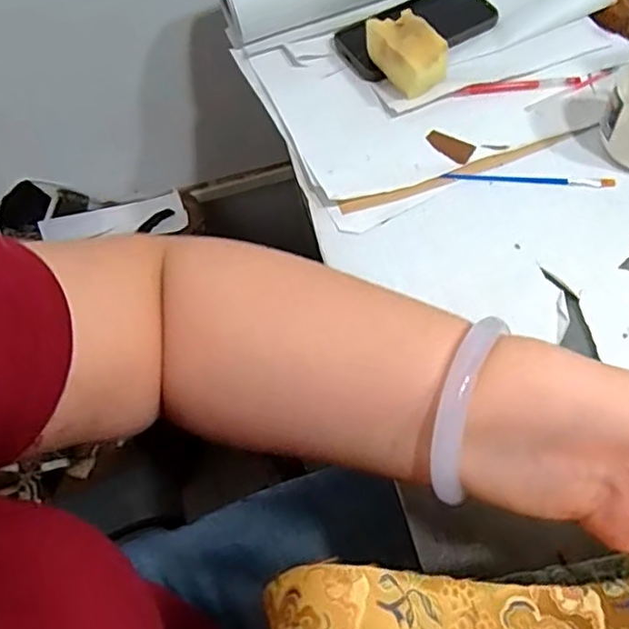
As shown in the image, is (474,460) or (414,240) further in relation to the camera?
(414,240)

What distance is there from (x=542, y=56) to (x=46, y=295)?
50.8 cm

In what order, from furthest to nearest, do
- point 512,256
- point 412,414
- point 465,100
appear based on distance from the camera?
point 465,100 → point 512,256 → point 412,414

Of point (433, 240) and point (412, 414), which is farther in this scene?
point (433, 240)

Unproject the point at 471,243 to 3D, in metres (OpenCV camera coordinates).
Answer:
(0.128, -0.059, 0.498)

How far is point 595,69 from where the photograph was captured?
0.558 metres

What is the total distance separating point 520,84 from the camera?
1.843 feet

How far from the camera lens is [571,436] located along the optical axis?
25.4 centimetres

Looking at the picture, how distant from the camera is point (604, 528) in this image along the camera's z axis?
25.9 cm

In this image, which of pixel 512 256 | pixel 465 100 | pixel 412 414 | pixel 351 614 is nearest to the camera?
pixel 351 614

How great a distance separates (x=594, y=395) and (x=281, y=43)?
1.717 ft

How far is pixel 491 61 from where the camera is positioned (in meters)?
0.579

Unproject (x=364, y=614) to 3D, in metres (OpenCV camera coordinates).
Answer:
(0.019, 0.109, 0.250)

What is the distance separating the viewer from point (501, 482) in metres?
0.271

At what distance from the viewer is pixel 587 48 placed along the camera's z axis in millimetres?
565

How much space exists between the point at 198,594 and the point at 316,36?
53.8 centimetres

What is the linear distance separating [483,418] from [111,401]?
6.82 inches

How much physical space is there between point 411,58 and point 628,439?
1.289 feet

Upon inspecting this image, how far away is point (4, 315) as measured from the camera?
0.263 meters

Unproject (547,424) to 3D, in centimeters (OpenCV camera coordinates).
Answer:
(9.5, 4.3, 25.7)

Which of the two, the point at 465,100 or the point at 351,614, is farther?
the point at 465,100

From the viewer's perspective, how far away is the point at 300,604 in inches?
10.13

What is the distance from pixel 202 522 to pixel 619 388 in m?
0.466
